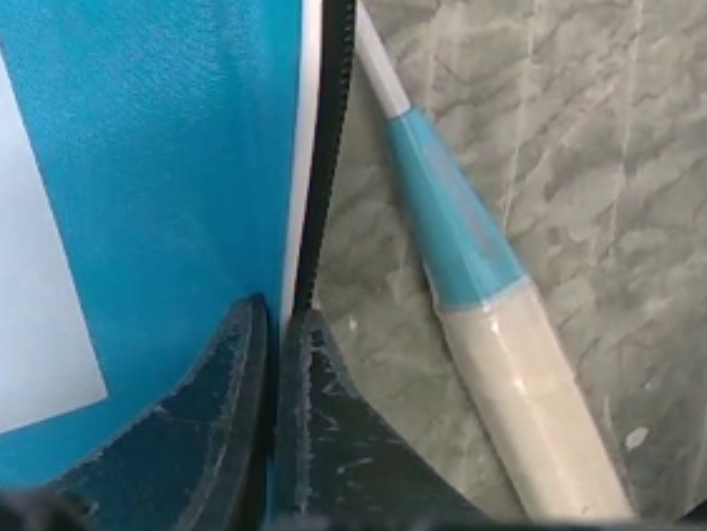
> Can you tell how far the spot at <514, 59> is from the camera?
26.3 centimetres
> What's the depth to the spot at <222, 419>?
9.8 centimetres
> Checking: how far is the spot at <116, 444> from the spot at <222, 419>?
1.1 centimetres
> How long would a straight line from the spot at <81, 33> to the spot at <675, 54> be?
18.1 centimetres
